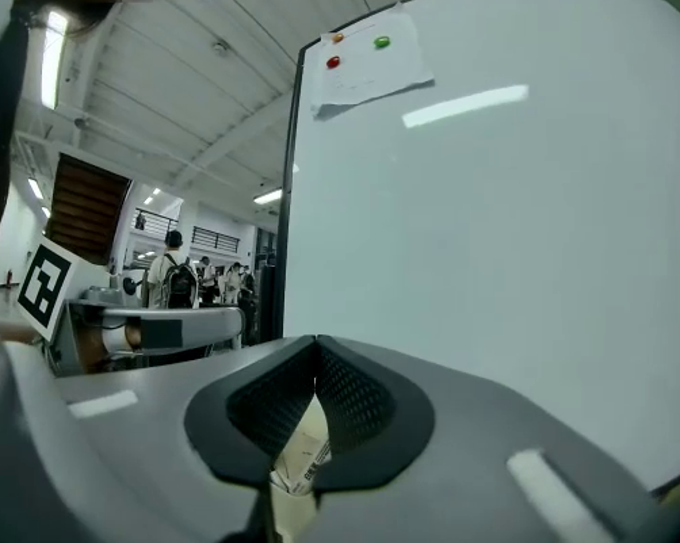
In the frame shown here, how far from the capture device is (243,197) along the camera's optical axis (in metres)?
3.21

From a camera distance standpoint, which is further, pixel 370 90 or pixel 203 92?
pixel 203 92

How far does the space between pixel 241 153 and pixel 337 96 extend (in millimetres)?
2640

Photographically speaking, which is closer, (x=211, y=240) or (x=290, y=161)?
(x=290, y=161)

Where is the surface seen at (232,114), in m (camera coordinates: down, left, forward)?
(-1.606, 1.101, 1.558)

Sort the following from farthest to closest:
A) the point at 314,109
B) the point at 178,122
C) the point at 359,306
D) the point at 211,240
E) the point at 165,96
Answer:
1. the point at 211,240
2. the point at 178,122
3. the point at 165,96
4. the point at 314,109
5. the point at 359,306

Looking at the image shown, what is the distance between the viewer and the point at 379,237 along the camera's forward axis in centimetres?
21.7

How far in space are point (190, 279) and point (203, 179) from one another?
6.637ft

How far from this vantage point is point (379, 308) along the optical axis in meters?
0.21

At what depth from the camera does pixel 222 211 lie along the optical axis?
3.22 metres

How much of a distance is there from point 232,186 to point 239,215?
582mm

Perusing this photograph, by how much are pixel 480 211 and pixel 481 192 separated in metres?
0.02

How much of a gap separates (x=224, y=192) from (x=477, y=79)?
12.161ft

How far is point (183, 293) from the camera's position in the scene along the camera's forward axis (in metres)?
1.55

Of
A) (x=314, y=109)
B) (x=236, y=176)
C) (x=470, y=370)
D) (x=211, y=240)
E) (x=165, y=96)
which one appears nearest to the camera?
(x=470, y=370)

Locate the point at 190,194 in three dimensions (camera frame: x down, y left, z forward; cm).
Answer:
(-120.1, 242.3, 264.5)

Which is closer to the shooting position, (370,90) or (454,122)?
(454,122)

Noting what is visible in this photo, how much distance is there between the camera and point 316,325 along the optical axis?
0.798 feet

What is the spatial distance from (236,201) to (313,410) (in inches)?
146.35

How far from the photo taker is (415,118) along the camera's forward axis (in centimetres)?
20.2

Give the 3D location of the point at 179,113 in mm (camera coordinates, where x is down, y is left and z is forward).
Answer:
(-1628, 1678, 1369)

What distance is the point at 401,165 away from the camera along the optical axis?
20.9 cm

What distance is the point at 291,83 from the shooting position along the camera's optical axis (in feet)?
4.28
